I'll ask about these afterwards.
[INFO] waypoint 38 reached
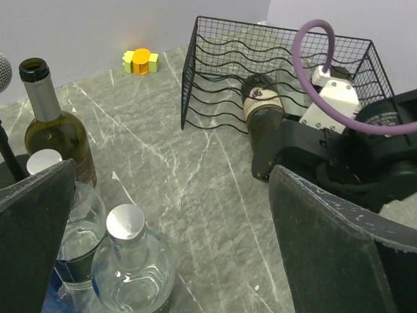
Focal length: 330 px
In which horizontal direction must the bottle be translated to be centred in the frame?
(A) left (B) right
B
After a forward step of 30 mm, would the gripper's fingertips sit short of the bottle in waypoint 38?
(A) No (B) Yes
A
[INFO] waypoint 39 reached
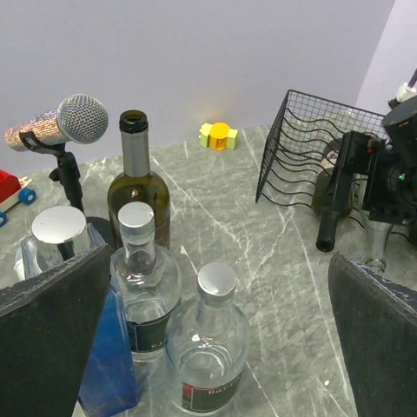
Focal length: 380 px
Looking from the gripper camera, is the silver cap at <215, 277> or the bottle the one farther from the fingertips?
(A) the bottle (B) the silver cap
A
